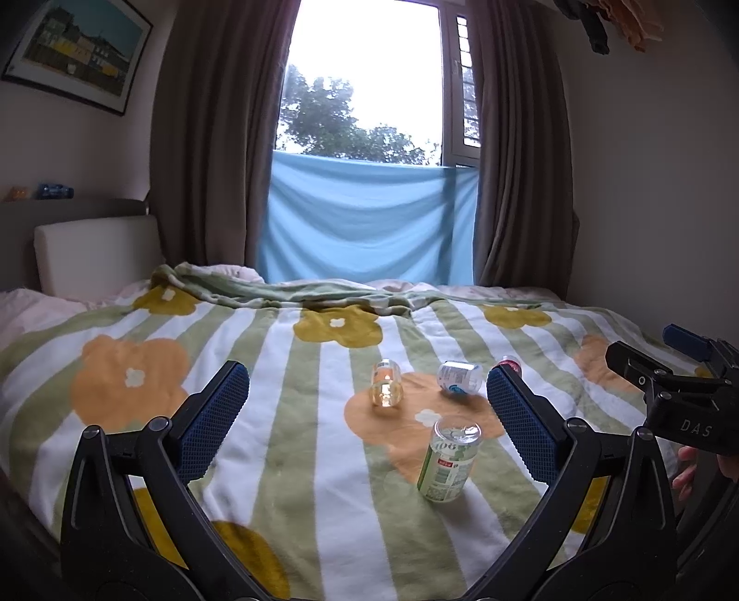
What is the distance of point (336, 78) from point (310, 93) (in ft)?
0.528

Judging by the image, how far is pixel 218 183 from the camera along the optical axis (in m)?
0.994

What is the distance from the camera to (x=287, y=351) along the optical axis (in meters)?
0.627

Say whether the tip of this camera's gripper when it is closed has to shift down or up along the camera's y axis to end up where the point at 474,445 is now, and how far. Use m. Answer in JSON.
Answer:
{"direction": "down", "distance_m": 0.147}

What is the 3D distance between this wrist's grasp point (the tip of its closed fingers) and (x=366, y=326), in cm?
66.2

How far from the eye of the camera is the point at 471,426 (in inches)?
11.68

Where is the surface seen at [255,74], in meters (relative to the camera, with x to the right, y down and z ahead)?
(-0.497, -0.904, 0.913)

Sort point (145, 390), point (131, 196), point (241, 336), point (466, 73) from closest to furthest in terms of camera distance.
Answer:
point (145, 390)
point (241, 336)
point (131, 196)
point (466, 73)

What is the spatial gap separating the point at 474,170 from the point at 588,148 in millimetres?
674

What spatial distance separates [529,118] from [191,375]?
168.5 cm

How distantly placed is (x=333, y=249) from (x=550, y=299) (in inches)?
42.04

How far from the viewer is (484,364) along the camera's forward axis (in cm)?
62.4

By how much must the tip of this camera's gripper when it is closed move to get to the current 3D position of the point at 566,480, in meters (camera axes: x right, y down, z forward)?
(0.048, 0.013, -0.086)

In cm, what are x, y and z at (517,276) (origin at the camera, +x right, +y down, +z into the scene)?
(75.0, -3.3, 131.9)

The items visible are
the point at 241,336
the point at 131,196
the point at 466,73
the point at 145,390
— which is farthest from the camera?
the point at 466,73

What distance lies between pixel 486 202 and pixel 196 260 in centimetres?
136.0

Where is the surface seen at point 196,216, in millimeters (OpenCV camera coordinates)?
(-740, -286, 1033)

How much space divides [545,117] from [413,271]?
1.148m

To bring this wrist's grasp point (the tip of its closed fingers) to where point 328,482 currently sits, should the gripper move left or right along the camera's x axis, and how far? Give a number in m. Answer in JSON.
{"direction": "left", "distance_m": 0.053}

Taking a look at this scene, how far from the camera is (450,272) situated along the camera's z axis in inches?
58.34

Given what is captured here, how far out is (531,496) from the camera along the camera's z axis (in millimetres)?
247

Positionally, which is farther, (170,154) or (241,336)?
(170,154)

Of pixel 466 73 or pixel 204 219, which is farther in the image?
pixel 466 73

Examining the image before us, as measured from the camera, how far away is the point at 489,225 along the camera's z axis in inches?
49.97

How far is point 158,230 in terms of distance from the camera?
1004 mm

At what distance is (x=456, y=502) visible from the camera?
26.8cm
